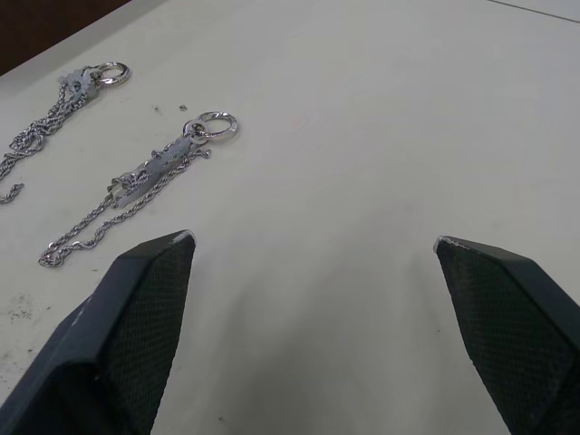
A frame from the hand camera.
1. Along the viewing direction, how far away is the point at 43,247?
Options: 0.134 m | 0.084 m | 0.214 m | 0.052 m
0.134 m
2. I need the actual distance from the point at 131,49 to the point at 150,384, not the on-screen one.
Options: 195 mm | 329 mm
195 mm
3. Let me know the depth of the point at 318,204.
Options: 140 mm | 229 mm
140 mm
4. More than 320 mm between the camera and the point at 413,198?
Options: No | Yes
No
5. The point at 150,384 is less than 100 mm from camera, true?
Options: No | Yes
Yes
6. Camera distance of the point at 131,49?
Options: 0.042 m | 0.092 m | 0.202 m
0.202 m
